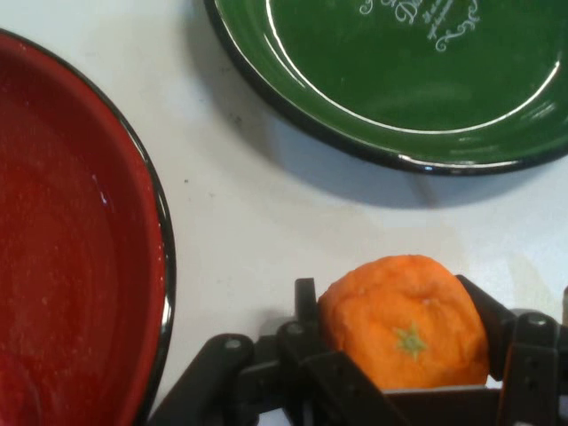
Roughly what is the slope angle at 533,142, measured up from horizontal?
~46°
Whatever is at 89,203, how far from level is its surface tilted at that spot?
~24°
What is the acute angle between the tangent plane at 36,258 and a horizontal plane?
~4°
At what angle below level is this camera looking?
~69°
